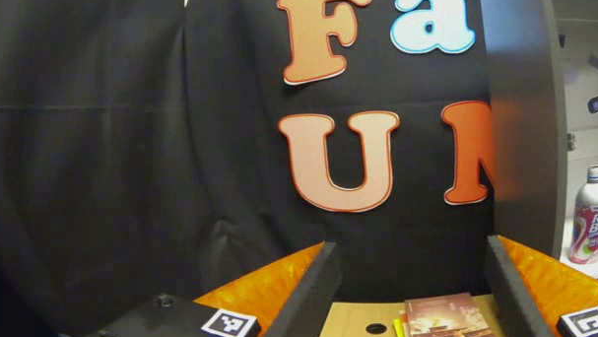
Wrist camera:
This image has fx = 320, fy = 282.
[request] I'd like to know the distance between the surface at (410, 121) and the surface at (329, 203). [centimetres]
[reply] About 34.6 centimetres.
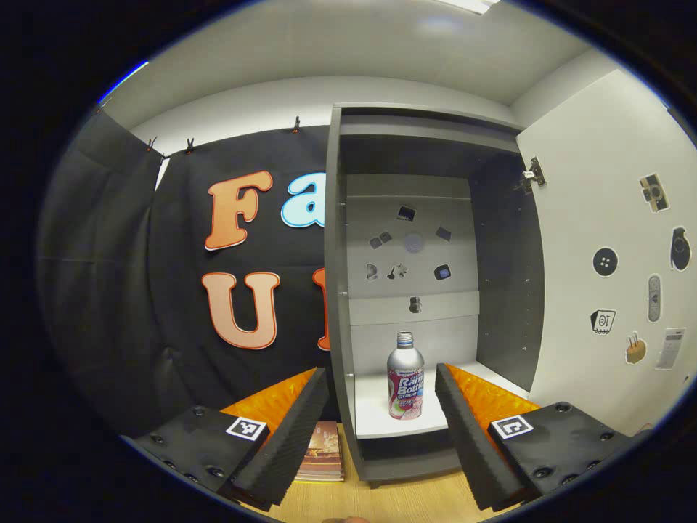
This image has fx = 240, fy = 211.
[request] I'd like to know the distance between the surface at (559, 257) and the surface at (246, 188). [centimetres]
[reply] About 97.5 centimetres.
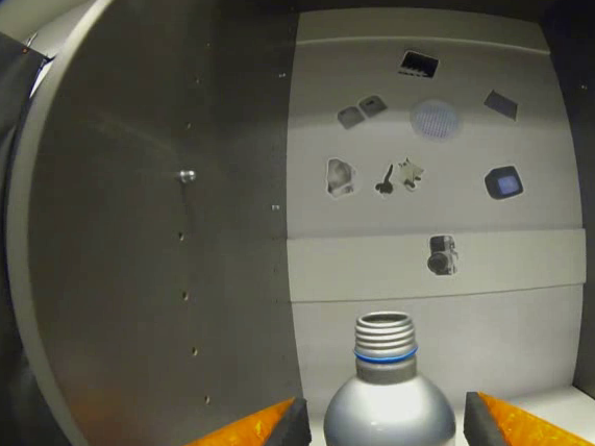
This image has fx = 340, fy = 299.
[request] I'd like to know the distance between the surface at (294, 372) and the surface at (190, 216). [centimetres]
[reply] About 23.7 centimetres.
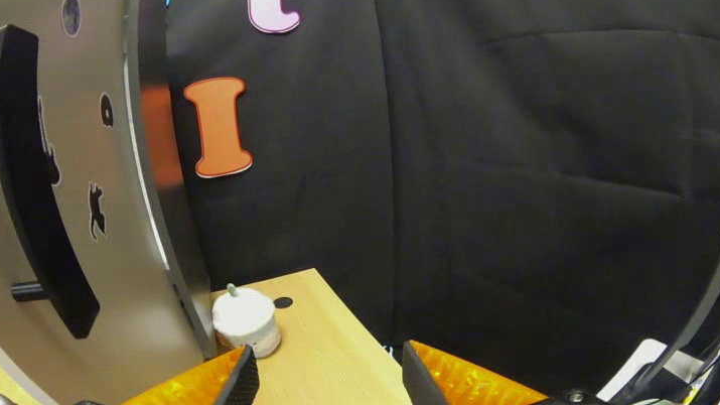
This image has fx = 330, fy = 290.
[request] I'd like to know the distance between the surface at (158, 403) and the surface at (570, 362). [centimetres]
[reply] About 81.2 centimetres.
